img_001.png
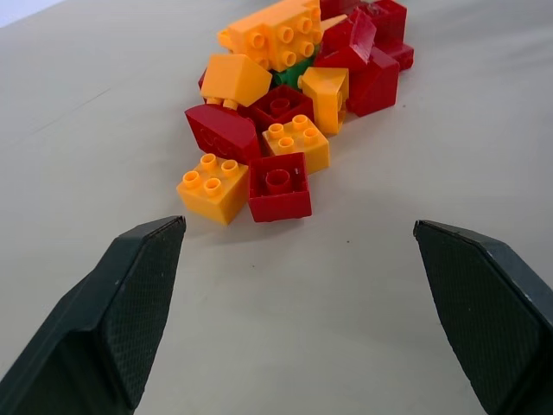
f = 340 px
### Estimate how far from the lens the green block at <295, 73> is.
21.6 centimetres

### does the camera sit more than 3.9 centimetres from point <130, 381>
yes

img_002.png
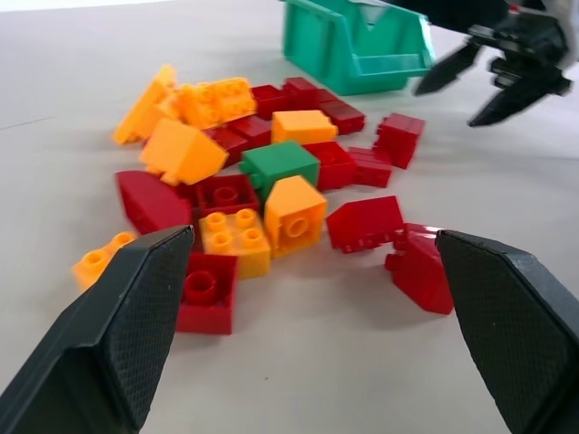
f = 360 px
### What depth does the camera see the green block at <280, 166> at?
20.5 centimetres

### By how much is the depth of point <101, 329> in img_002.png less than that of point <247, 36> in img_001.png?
14.1 centimetres

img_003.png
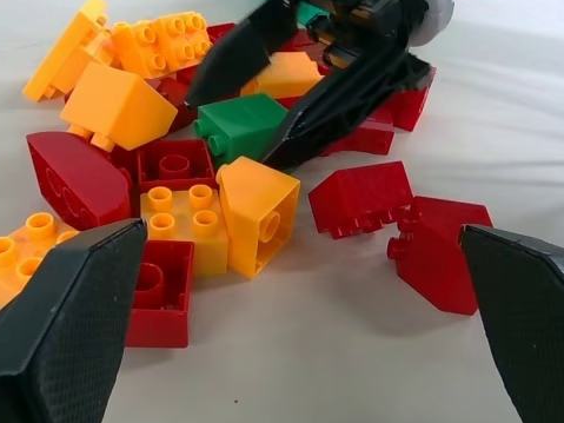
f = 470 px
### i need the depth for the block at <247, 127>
19.6 centimetres

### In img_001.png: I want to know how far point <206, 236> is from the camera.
18.0 centimetres

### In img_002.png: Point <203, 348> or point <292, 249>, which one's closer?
point <203, 348>

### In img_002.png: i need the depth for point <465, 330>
8.6 centimetres

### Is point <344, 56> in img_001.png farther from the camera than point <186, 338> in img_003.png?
yes

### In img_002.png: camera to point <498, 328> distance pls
7.3 centimetres

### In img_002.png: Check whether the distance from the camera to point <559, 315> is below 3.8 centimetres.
no

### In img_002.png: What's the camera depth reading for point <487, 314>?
7.8 centimetres

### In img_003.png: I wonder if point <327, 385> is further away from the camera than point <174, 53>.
no

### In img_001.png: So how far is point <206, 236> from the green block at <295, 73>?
11.8 centimetres

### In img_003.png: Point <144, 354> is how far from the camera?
14.7 centimetres

